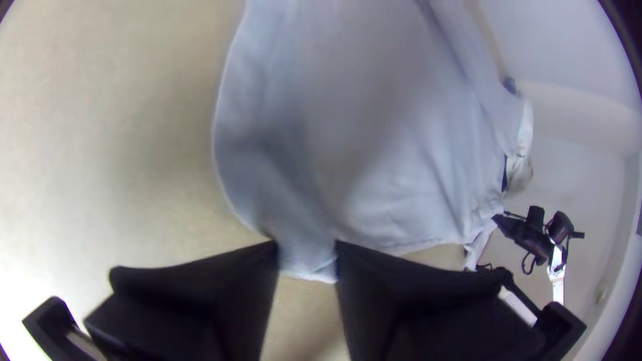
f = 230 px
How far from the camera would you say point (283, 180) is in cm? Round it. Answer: 12 cm
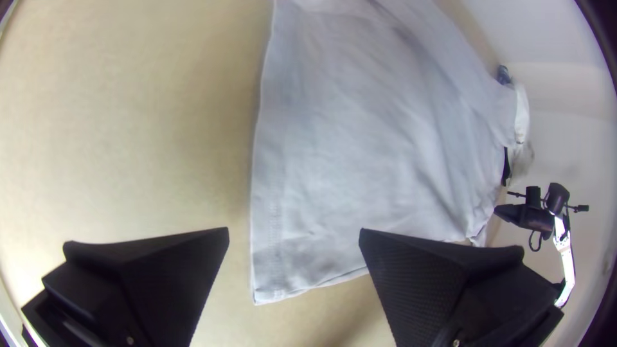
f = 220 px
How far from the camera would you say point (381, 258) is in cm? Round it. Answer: 9 cm
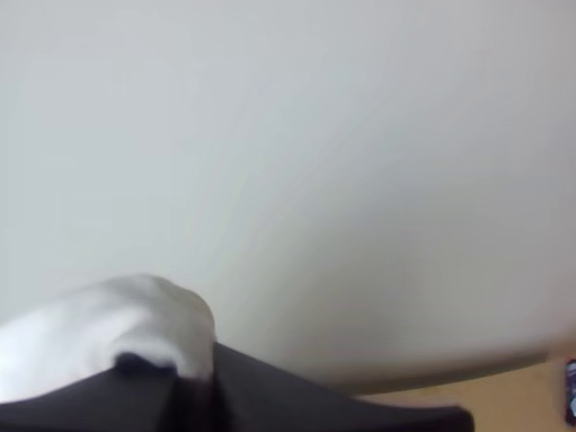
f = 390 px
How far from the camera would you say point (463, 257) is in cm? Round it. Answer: 83 cm
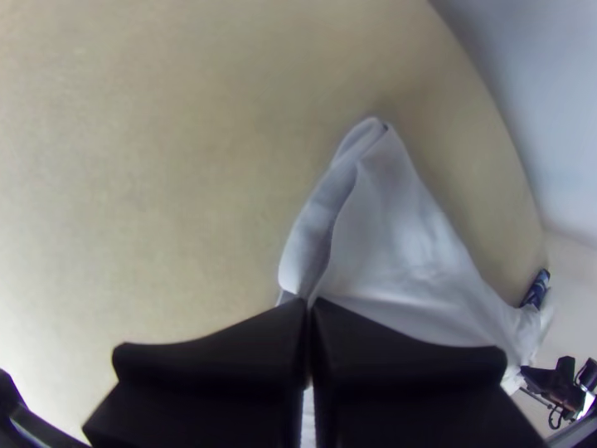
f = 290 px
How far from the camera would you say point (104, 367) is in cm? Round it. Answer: 11 cm
